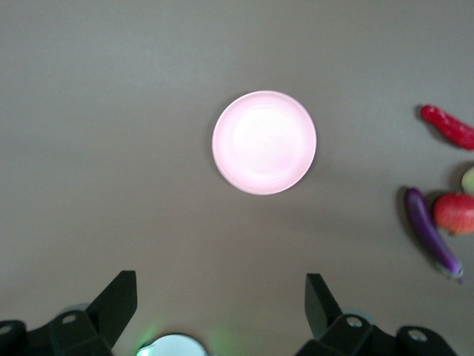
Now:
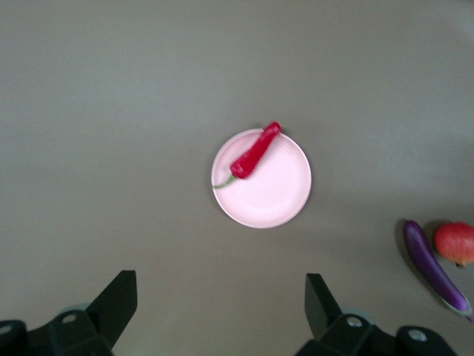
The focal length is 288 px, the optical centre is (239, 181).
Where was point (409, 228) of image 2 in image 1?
[411, 196]
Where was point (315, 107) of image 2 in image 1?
[323, 68]
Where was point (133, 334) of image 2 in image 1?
hidden
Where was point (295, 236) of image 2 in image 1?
[297, 203]
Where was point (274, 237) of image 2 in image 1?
[275, 204]
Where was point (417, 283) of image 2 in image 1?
[414, 249]
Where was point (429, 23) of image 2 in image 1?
out of view
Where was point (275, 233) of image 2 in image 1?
[277, 200]
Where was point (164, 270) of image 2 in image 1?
[162, 236]
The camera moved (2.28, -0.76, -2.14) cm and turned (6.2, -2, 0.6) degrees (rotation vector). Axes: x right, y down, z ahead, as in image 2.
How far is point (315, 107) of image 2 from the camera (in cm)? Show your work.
Same point in image 1: (323, 68)
Lens distortion: small
Without the rotation = (323, 68) rotated by (-6.2, 2, -0.6) degrees = (330, 101)
Disparity in x = 330 - 315 = 15 px
Pixels from centre = 330 - 239 = 91 px
Depth = (focal length * move right - pixels from centre * move ahead) / disparity = (288 * 2.28 - 91 * (-2.14)) / 15 = (656.64 - (-194.74)) / 15 = 851.38 / 15 = 56.8 cm
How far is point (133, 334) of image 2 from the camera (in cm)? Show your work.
Same point in image 1: hidden, so can't triangulate
Depth by eye: about 66.4 cm
